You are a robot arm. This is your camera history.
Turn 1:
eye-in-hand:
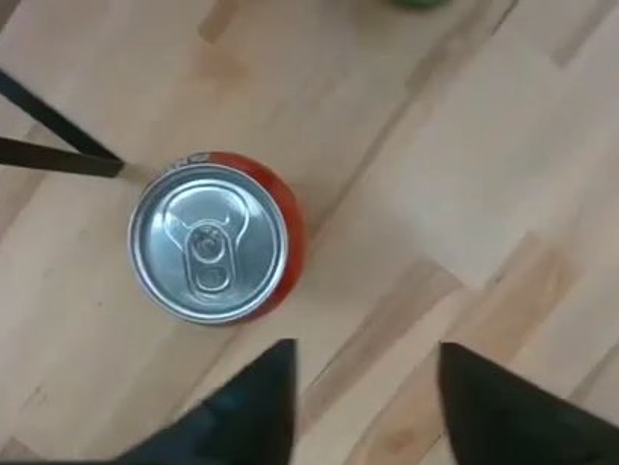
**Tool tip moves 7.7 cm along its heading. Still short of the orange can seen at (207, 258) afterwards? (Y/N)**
N

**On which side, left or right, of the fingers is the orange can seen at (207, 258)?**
Left

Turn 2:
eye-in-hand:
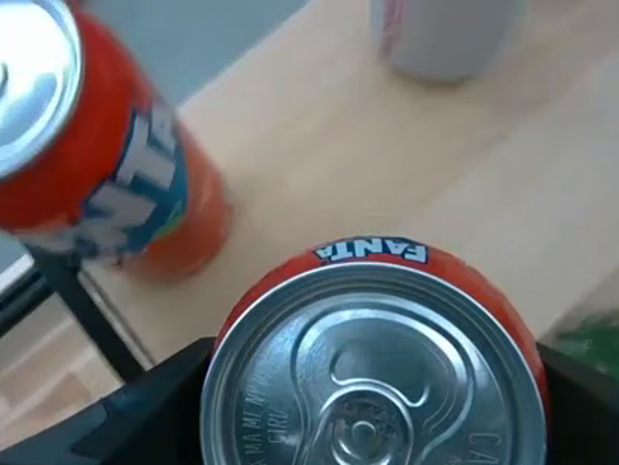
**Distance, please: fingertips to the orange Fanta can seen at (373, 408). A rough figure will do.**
Roughly 3 cm

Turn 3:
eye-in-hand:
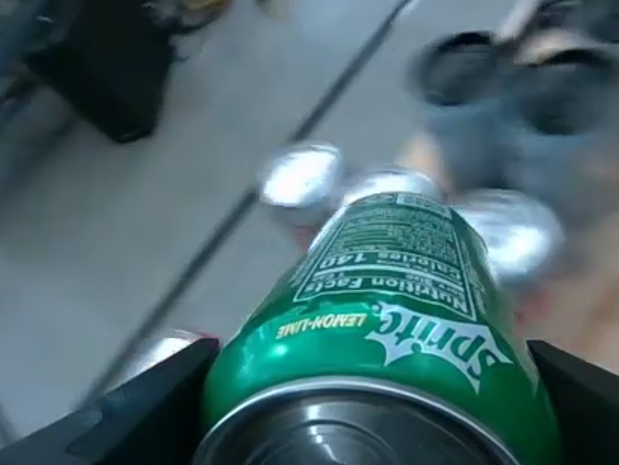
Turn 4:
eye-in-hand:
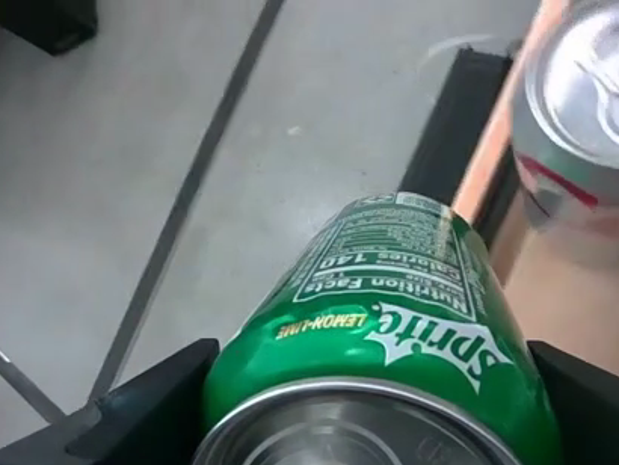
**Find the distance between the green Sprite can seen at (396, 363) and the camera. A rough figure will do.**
Roughly 7 cm

